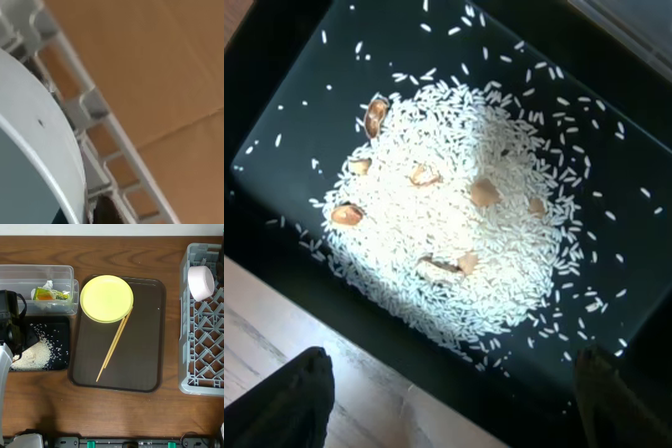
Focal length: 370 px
Input: Estimate depth: pixel column 55, row 63. Use cm. Roughly is fine. Don't use digits.
Output: thirty-eight centimetres
Input: Which is closest to the camera between pixel column 136, row 132 and pixel column 27, row 9?
Output: pixel column 27, row 9
Input: Can you see whether pixel column 33, row 27 or pixel column 208, row 134 is farther from the camera?
Output: pixel column 208, row 134
Input: Range to pixel column 195, row 161 (cm)? Roughly is fine. Don't use digits.
Output: fifty-two centimetres
Input: Measure the straight-line distance from pixel column 195, row 161 to pixel column 114, row 107. Use cm. Roughly is fine. Don't use digits.
Output: thirteen centimetres
